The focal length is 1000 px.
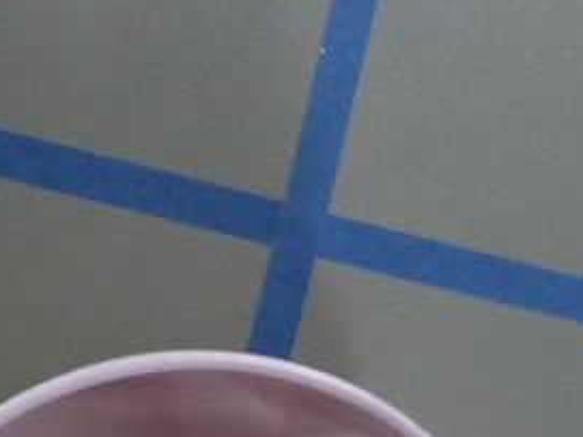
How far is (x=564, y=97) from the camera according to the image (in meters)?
0.231

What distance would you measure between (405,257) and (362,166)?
0.87 inches

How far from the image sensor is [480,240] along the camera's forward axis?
0.228 metres

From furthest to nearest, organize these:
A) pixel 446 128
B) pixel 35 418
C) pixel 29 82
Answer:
pixel 446 128 → pixel 29 82 → pixel 35 418

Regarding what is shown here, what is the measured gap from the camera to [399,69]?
22.2cm

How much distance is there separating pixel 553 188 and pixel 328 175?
5.1 centimetres

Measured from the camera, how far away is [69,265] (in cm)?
20.8

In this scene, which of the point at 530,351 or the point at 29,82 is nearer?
the point at 29,82

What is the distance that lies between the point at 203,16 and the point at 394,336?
0.267 ft

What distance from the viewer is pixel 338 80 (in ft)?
0.719

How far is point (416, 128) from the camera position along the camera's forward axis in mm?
224

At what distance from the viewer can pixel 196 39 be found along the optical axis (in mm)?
212

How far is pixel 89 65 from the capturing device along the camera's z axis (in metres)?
0.207

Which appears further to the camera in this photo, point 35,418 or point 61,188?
point 61,188

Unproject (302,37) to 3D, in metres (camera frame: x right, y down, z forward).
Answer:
(0.002, -0.039, 0.217)

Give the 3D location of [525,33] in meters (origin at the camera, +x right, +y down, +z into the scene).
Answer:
(0.051, -0.041, 0.228)

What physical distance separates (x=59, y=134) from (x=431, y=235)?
0.084 meters

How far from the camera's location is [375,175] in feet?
0.729

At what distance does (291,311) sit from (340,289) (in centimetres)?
1.2

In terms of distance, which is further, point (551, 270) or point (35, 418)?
point (551, 270)

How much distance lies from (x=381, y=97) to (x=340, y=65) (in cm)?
1.2

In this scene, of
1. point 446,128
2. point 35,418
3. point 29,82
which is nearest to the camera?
point 35,418

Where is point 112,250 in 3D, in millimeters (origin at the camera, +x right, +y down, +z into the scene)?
(-38, 7, 210)
